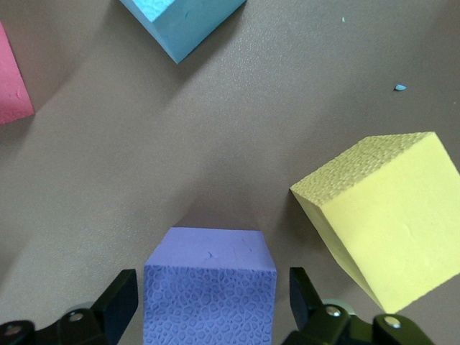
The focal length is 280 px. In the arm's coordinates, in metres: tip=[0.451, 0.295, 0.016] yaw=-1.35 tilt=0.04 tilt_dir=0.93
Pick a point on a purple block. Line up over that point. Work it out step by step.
Purple block: at (210, 278)
Going straight down, the gripper lands at: (213, 274)
Offset right in the image: about 0.003 m
Offset up in the image: about 0.017 m
Image right, in the arm's axes = (cos(yaw), sin(yaw)) = (cos(-1.35), sin(-1.35)) = (0.219, -0.976)
Image up, in the arm's axes = (-sin(yaw), cos(yaw)) = (0.976, 0.219)
Move = offset right * image right + offset up * image up = 0.003 * (0.219, -0.976) + 0.017 * (0.976, 0.219) = (0.017, 0.001) m
New position = tip + move = (0.451, 0.295) + (0.017, 0.001) = (0.468, 0.296) m
Length of the move = sqrt(0.017^2 + 0.001^2) = 0.017 m
Lined up before moving (within 0.02 m)? 0.017 < 0.02, so yes
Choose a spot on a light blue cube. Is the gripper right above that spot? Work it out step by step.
Light blue cube: at (180, 24)
Going straight down, the gripper lands at: (213, 274)
Offset right in the image: about -0.012 m
Offset up in the image: about 0.134 m
Image right, in the arm's axes = (cos(yaw), sin(yaw)) = (cos(-1.35), sin(-1.35)) = (0.219, -0.976)
Image up, in the arm's axes = (-sin(yaw), cos(yaw)) = (0.976, 0.219)
Move = offset right * image right + offset up * image up = -0.012 * (0.219, -0.976) + 0.134 * (0.976, 0.219) = (0.128, 0.041) m
New position = tip + move = (0.451, 0.295) + (0.128, 0.041) = (0.579, 0.336) m
Length of the move = sqrt(0.128^2 + 0.041^2) = 0.134 m
Lined up (within 0.02 m)? 0.134 >= 0.02, so no
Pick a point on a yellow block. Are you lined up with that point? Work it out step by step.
Yellow block: at (382, 204)
Going straight down, the gripper lands at: (213, 274)
Offset right in the image: about 0.078 m
Offset up in the image: about 0.049 m
Image right, in the arm's axes = (cos(yaw), sin(yaw)) = (cos(-1.35), sin(-1.35)) = (0.219, -0.976)
Image up, in the arm's axes = (-sin(yaw), cos(yaw)) = (0.976, 0.219)
Move = offset right * image right + offset up * image up = 0.078 * (0.219, -0.976) + 0.049 * (0.976, 0.219) = (0.065, -0.065) m
New position = tip + move = (0.451, 0.295) + (0.065, -0.065) = (0.516, 0.230) m
Length of the move = sqrt(0.065^2 + (-0.065)^2) = 0.092 m
Lined up (within 0.02 m)? 0.092 >= 0.02, so no
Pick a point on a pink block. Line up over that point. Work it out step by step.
Pink block: at (16, 107)
Going straight down, the gripper lands at: (213, 274)
Offset right in the image: about -0.114 m
Offset up in the image: about 0.099 m
Image right, in the arm's axes = (cos(yaw), sin(yaw)) = (cos(-1.35), sin(-1.35)) = (0.219, -0.976)
Image up, in the arm's axes = (-sin(yaw), cos(yaw)) = (0.976, 0.219)
Move = offset right * image right + offset up * image up = -0.114 * (0.219, -0.976) + 0.099 * (0.976, 0.219) = (0.072, 0.133) m
New position = tip + move = (0.451, 0.295) + (0.072, 0.133) = (0.523, 0.428) m
Length of the move = sqrt(0.072^2 + 0.133^2) = 0.151 m
Lined up before moving (within 0.02 m)? 0.151 >= 0.02, so no
